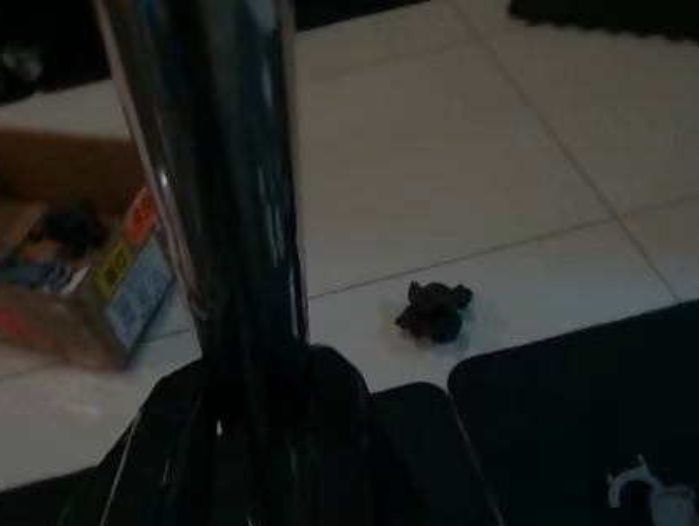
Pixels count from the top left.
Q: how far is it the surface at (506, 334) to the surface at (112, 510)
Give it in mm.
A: Just about 866 millimetres.
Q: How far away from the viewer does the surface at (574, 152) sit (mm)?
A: 1121 millimetres or so.
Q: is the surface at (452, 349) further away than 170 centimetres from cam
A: No.
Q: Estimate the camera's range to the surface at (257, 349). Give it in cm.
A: About 8.2 centimetres from the camera.
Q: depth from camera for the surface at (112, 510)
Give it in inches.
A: Estimated at 2.8 inches.
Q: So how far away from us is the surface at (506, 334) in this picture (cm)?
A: Maybe 90.1 centimetres.
